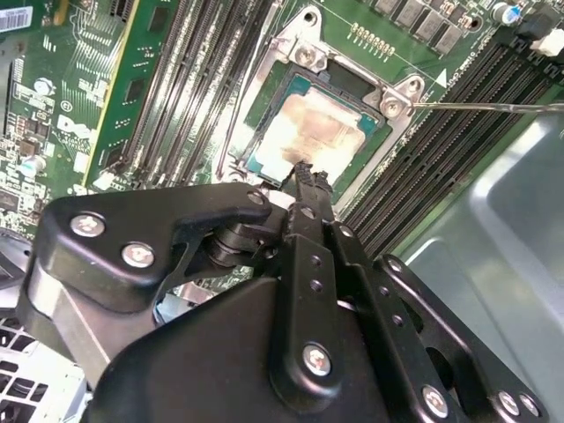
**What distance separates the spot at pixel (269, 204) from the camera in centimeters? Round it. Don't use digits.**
twelve centimetres

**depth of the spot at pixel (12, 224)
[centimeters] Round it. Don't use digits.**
twenty-one centimetres

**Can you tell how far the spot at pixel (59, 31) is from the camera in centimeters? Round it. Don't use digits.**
fifteen centimetres

